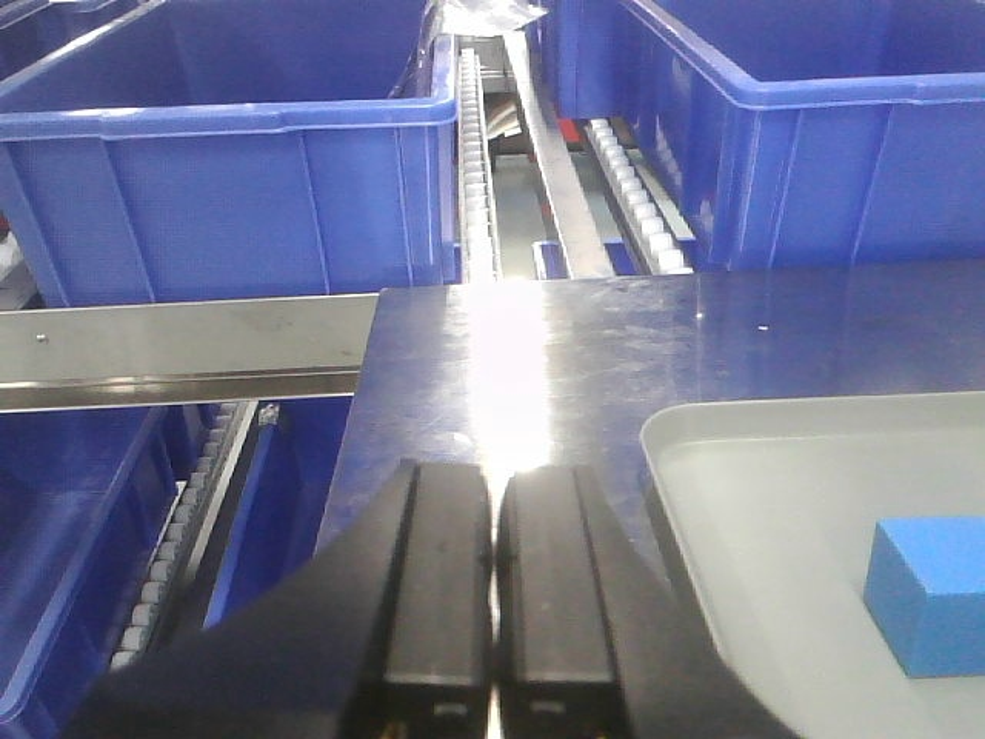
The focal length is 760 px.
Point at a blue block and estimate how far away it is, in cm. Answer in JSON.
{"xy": [928, 595], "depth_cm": 21.3}
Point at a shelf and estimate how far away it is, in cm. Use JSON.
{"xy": [170, 348], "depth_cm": 62.1}
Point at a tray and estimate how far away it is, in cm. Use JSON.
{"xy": [741, 478], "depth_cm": 35.1}
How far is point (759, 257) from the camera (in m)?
0.594
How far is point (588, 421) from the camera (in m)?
0.409
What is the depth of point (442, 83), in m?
0.566
